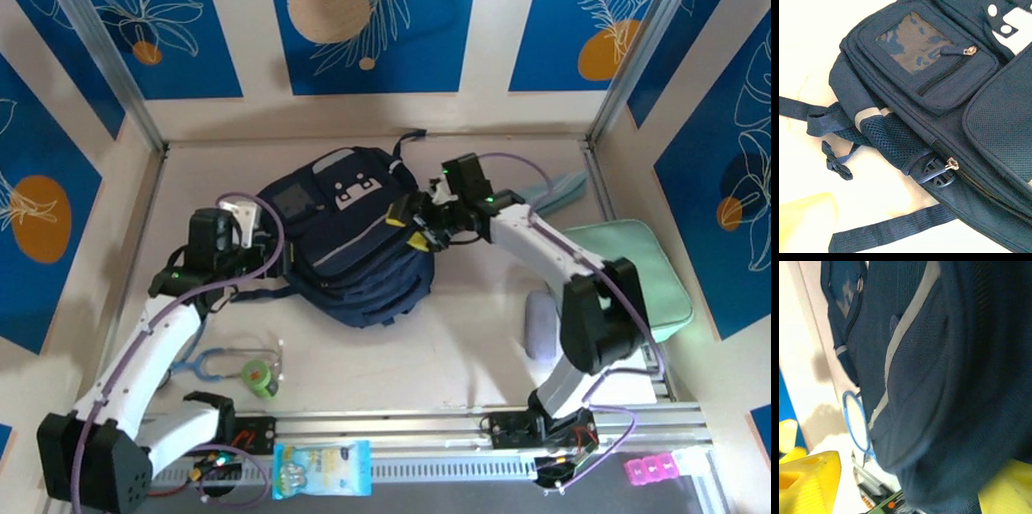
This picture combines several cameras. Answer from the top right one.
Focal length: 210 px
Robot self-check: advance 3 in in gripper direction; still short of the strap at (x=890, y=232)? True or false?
True
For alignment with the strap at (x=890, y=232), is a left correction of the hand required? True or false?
True
